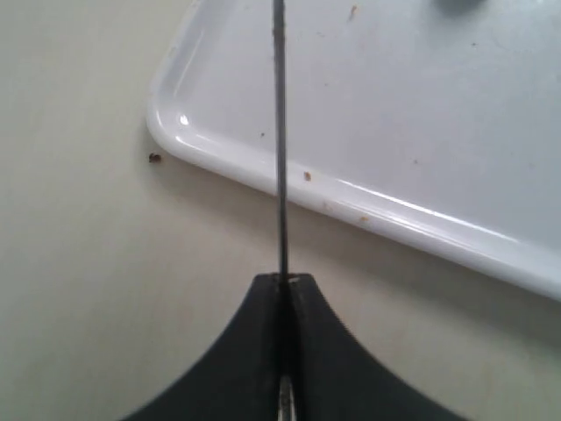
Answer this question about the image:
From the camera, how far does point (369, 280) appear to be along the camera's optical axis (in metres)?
0.172

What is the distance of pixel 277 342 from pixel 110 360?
12.3cm

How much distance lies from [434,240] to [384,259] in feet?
0.068

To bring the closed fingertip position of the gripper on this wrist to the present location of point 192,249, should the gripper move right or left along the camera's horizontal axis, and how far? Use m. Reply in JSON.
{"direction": "left", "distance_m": 0.040}

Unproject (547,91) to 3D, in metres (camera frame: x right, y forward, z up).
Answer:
(0.108, 0.176, 0.040)

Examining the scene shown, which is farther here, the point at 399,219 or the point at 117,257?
the point at 117,257

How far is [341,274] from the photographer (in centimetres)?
17.5

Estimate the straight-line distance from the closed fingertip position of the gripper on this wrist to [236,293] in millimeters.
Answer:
67

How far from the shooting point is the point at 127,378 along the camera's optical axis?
0.182 m

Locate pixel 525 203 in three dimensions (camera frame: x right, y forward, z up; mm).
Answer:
(94, 167, -5)

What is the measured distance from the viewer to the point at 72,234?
0.208m

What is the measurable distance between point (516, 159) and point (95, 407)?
0.199 meters

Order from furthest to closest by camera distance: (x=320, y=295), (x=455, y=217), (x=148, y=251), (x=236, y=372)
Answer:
1. (x=148, y=251)
2. (x=455, y=217)
3. (x=320, y=295)
4. (x=236, y=372)

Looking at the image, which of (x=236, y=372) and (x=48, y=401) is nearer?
(x=236, y=372)

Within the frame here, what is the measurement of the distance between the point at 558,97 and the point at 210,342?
17.2cm

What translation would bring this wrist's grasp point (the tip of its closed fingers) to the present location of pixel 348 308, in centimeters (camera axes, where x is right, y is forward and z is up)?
(2.6, 5.1, -1.5)

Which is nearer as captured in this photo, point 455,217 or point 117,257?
point 455,217

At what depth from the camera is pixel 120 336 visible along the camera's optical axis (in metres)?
0.188

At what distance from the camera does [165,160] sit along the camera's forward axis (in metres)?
0.208

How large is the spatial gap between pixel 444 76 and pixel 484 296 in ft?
0.301

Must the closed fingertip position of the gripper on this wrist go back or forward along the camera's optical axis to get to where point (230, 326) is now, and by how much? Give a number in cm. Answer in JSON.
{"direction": "back", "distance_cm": 3.2}

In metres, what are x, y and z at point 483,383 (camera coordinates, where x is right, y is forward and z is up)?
(0.073, 0.155, -0.069)

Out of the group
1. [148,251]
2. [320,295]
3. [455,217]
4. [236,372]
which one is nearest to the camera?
[236,372]

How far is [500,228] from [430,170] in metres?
0.034

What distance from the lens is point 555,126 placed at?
172 mm

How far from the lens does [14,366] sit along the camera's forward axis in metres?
0.196

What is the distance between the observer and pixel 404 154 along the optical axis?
7.14 inches
